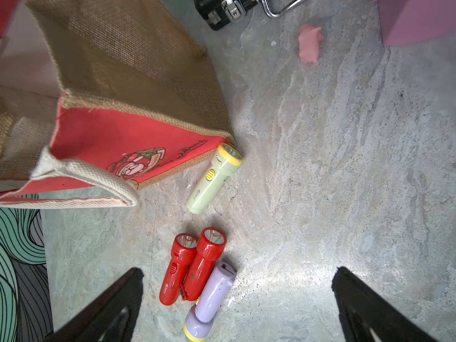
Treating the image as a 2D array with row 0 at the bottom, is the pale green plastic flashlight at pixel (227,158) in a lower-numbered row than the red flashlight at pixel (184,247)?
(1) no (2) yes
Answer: 1
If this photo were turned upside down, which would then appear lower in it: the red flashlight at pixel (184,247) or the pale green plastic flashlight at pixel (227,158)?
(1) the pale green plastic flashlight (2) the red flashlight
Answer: 1
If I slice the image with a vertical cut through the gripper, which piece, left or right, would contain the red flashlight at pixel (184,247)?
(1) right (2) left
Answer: 2
